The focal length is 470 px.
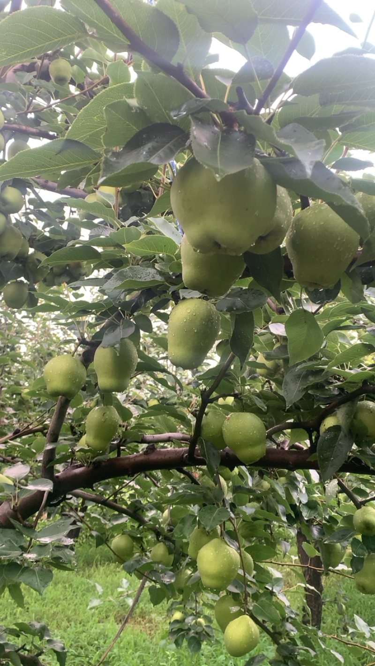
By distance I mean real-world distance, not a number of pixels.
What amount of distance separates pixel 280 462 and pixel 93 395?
69cm

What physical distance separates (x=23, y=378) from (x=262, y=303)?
10.0ft

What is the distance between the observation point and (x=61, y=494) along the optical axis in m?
1.40

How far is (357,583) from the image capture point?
1.23 metres

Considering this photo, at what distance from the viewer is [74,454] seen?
1464 mm

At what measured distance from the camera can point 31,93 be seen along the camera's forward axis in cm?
204

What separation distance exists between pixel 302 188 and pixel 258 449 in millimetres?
756

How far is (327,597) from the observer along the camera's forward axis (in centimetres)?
422

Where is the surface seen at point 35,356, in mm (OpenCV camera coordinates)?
(-1337, 208, 4133)

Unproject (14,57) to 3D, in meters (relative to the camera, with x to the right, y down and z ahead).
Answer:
(-0.18, -0.29, 0.49)

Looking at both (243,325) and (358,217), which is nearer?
(358,217)

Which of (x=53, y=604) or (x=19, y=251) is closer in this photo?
(x=19, y=251)

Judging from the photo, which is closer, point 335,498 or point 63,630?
point 335,498

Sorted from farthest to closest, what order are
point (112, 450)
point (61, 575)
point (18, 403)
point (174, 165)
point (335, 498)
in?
point (61, 575) > point (18, 403) > point (335, 498) > point (112, 450) > point (174, 165)

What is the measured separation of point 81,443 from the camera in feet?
4.74

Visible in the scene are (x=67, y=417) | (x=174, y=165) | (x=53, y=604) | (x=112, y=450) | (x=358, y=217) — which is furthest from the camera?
(x=53, y=604)

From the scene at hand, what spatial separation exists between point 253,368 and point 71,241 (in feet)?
2.27

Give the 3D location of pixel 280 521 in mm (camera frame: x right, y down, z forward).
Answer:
(271, 550, 1375)

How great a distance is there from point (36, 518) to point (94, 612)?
304cm

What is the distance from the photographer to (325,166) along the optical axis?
1.41 ft

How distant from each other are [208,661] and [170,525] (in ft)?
6.18

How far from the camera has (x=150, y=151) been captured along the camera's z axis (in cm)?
44

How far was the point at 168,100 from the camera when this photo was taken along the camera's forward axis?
48 cm
